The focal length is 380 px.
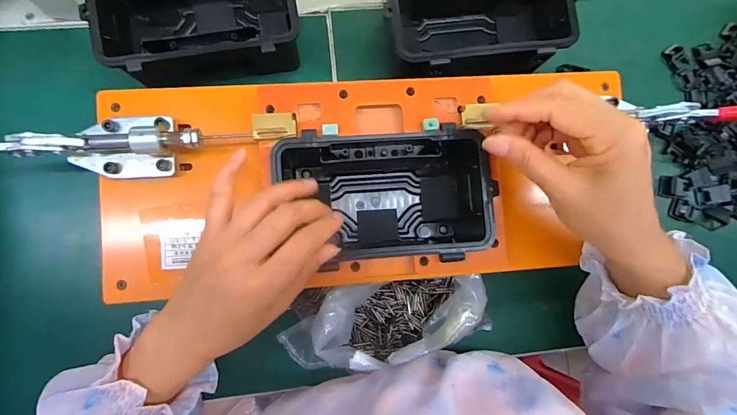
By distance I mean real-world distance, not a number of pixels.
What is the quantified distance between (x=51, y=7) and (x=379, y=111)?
355 millimetres

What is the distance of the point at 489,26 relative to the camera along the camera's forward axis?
0.426 m

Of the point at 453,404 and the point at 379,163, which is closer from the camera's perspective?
the point at 453,404

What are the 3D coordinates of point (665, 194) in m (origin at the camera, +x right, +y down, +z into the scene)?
(0.346, -0.016, 0.441)

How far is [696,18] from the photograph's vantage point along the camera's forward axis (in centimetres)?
44.1

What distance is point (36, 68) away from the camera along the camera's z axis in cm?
47.6

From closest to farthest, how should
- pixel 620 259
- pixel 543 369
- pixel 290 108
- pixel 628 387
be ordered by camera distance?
pixel 620 259, pixel 290 108, pixel 628 387, pixel 543 369

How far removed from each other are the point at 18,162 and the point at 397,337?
427 millimetres

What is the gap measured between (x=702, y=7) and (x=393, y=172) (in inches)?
16.21

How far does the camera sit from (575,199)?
9.83 inches

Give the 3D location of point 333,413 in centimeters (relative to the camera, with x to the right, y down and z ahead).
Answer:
(-2.6, 15.1, 27.7)

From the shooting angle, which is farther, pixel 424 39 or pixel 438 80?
pixel 424 39

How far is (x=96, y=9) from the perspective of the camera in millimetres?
322

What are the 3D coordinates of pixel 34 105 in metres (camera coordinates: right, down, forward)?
(-0.430, -0.132, 0.488)

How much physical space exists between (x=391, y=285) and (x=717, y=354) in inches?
10.57

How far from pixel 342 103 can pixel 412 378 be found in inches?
8.89

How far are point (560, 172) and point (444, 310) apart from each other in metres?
0.187

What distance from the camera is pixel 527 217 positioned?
367mm

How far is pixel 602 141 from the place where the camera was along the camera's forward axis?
0.741ft

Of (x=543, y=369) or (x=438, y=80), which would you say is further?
(x=543, y=369)

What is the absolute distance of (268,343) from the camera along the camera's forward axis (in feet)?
1.270

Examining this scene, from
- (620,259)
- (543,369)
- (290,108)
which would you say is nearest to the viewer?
(620,259)

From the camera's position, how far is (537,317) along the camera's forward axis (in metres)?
0.434
